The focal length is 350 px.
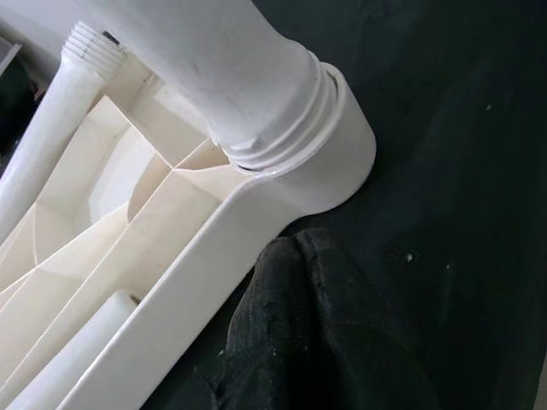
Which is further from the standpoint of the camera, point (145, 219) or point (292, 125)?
point (145, 219)

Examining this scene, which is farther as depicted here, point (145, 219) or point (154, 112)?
point (154, 112)

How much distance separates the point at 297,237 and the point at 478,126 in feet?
0.32

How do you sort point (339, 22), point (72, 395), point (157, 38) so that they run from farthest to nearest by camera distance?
point (339, 22) → point (72, 395) → point (157, 38)

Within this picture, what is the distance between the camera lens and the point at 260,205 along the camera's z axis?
0.488 ft

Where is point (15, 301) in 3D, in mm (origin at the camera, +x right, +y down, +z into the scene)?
(-167, 62, 222)

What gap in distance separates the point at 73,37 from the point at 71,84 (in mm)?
41

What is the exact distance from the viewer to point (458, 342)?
11.3cm

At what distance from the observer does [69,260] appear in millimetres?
216

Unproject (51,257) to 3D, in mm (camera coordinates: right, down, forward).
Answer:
(-141, 33, 218)

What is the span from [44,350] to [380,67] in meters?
0.23

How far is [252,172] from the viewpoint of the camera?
0.14 meters

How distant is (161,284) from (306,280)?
88 mm

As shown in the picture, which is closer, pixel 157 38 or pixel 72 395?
pixel 157 38

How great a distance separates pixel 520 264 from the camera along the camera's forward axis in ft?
0.37

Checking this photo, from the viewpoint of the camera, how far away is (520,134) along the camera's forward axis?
13.0cm

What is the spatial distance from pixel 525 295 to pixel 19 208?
36.7 cm

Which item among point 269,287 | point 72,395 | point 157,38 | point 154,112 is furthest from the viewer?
point 154,112

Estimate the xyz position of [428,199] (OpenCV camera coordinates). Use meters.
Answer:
(0.060, -0.002, 0.139)

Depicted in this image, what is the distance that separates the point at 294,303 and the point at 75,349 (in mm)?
151

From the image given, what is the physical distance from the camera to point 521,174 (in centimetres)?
12.4

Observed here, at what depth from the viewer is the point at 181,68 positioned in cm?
11.2

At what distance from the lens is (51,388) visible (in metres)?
0.17
